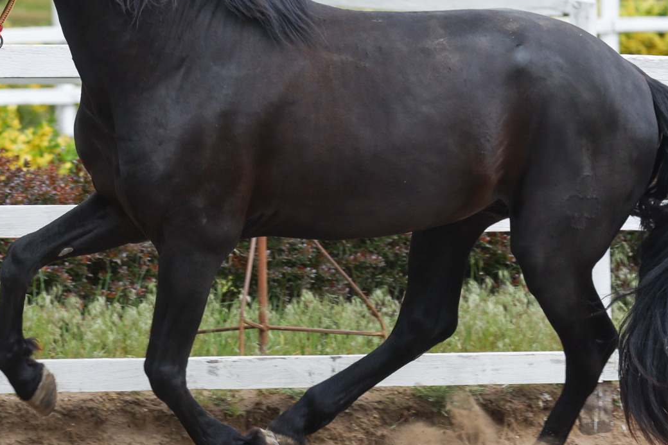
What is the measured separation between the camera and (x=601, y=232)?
28.7ft

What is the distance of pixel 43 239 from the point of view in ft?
27.4

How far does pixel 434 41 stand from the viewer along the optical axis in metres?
8.57

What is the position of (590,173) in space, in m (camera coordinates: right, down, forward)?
(0.80, -0.15, 8.65)

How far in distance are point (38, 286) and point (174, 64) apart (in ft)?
11.5

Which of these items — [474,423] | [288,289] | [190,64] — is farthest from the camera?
[288,289]

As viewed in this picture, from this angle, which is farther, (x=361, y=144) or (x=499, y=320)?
(x=499, y=320)

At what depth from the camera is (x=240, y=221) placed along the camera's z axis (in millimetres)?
8212

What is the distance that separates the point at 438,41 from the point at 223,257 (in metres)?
1.00

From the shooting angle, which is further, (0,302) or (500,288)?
(500,288)

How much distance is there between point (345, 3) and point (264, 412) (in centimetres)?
580

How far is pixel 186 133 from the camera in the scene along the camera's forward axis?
26.2 feet

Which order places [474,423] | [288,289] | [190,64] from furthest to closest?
1. [288,289]
2. [474,423]
3. [190,64]

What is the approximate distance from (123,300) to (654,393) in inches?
129

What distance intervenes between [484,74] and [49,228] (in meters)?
1.42

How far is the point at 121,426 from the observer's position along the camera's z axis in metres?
9.61

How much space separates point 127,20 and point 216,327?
2.72m

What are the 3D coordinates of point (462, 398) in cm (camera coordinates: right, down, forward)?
(46, 63, 1004)

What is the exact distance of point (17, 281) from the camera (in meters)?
8.30

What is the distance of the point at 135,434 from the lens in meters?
9.57

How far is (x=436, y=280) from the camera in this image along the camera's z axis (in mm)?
9282

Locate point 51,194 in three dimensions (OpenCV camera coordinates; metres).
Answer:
(-1.19, -0.12, 11.61)
